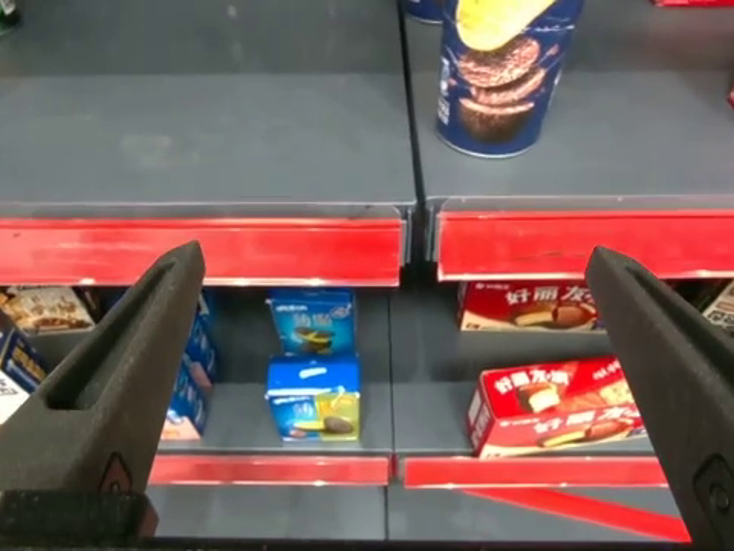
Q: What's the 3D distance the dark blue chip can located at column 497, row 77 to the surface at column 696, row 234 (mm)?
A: 140
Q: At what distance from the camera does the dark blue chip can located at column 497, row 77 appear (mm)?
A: 261
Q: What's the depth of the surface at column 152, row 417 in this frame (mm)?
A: 93
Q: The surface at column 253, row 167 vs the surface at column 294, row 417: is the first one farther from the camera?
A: no
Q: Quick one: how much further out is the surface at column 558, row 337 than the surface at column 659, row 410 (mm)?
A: 615
